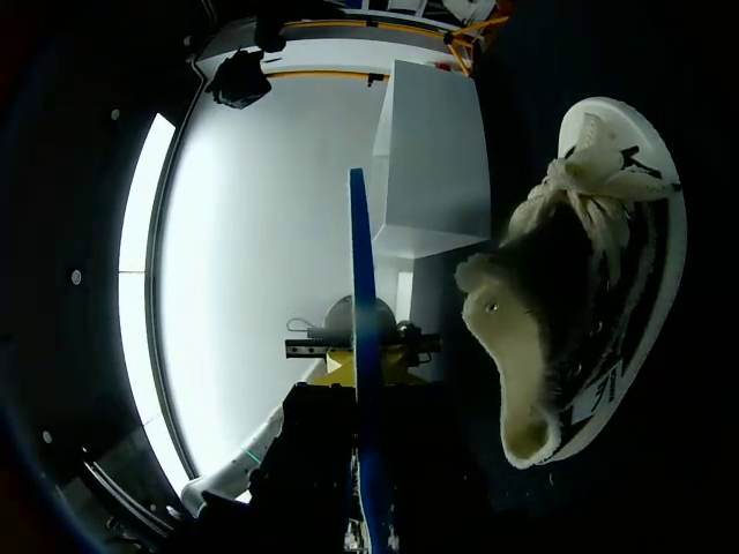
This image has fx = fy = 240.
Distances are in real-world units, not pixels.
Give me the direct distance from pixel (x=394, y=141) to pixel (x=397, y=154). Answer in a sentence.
The distance separating pixel (x=394, y=141) and pixel (x=397, y=154) is roughly 19 millimetres.

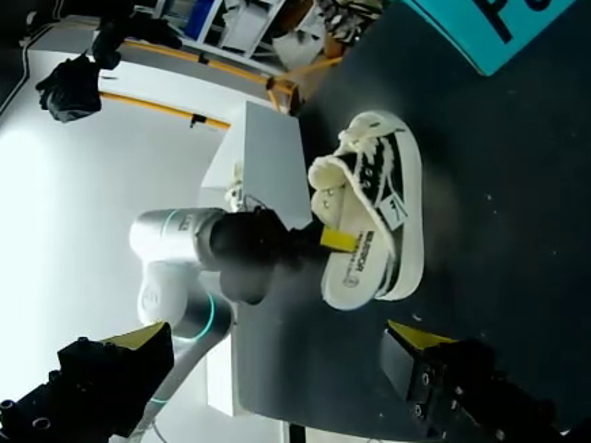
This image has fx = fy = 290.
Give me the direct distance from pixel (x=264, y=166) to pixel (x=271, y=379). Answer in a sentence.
The distance separating pixel (x=264, y=166) and pixel (x=271, y=379) is roughly 442 millimetres.

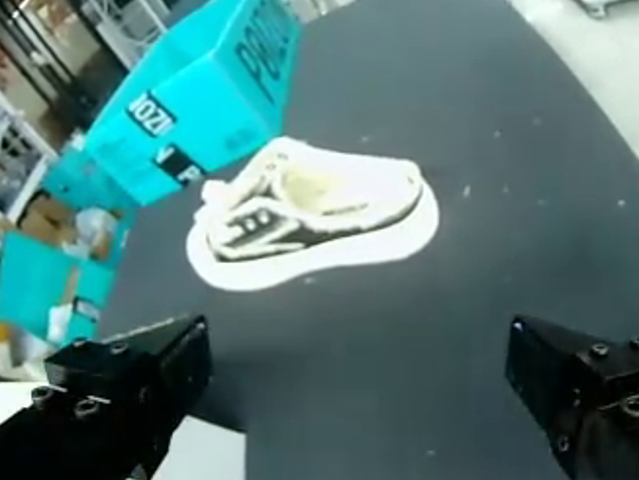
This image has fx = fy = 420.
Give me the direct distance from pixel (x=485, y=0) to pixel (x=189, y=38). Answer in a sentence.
The distance separating pixel (x=485, y=0) and pixel (x=189, y=38) is roughly 633 millimetres.

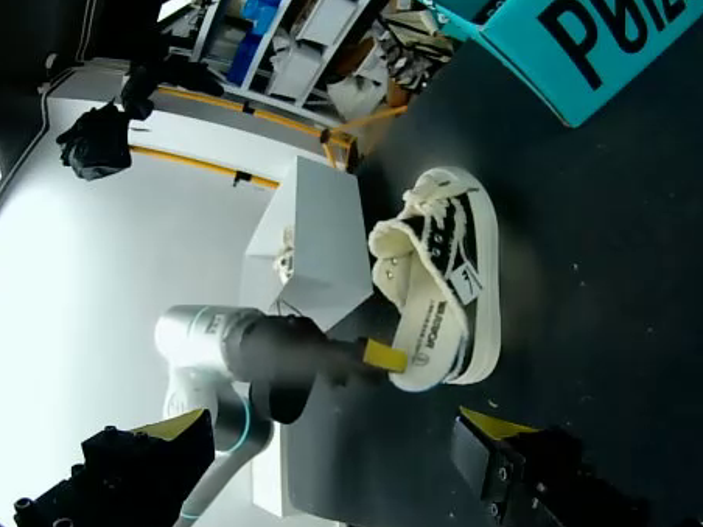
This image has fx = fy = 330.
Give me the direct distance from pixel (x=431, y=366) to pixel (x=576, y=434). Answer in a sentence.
The distance separating pixel (x=431, y=366) and pixel (x=576, y=434) is roughly 151 millimetres.

